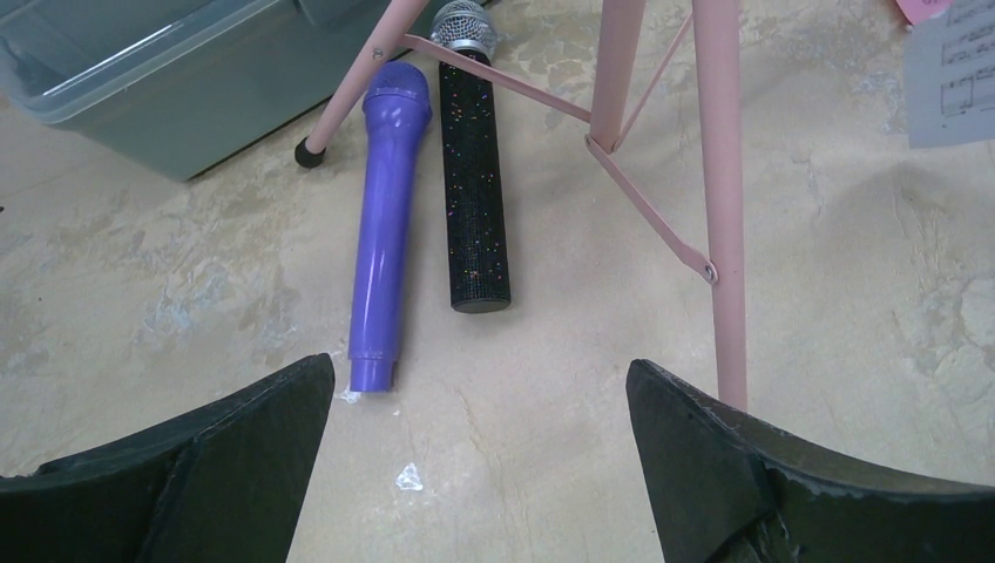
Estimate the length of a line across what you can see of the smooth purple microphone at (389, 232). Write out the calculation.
True span: about 23.2 cm
Endpoints: (379, 392), (400, 61)
Span in the image = sqrt((400 - 379)^2 + (392 - 61)^2) = 332 px
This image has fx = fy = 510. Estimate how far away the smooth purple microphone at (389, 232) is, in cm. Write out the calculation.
Distance = focal length * true span / span in the image = 510 * 23.2 / 332 = 35.6 cm
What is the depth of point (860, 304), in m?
0.32
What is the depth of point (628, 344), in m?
0.33
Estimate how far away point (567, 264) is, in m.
0.35
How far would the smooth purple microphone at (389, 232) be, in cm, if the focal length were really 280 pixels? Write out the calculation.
Distance = focal length * true span / span in the image = 280 * 23.2 / 332 = 19.6 cm
